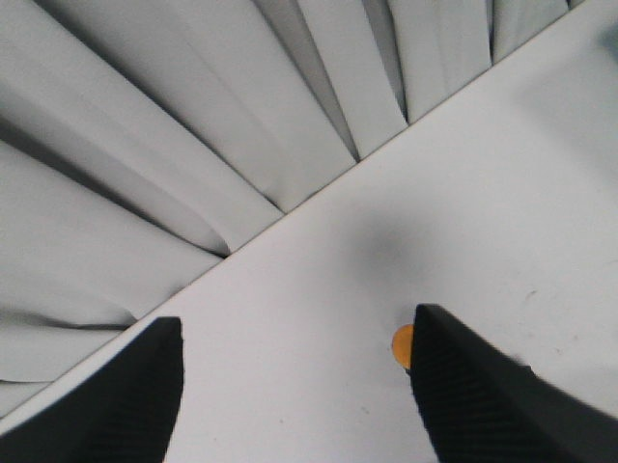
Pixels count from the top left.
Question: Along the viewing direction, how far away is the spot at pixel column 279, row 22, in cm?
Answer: Depth: 41.1 cm.

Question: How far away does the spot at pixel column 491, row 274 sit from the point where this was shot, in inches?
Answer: Somewhere near 19.7 in.

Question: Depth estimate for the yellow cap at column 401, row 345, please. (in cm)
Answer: Roughly 43.3 cm from the viewpoint.

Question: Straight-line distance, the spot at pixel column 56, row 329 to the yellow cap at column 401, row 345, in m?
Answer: 0.380 m or so.

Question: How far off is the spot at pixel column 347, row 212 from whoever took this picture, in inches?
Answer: 23.6 in or so.

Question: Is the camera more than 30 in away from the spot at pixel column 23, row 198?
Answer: nope

